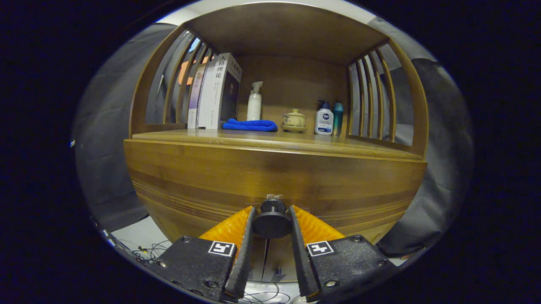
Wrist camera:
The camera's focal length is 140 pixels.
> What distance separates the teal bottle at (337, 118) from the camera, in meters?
0.430
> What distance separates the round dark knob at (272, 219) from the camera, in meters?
0.109
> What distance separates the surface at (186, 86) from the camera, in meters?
0.264
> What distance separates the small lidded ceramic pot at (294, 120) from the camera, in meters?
0.388
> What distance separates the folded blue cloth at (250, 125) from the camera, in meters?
0.332
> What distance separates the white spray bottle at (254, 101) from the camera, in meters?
0.407
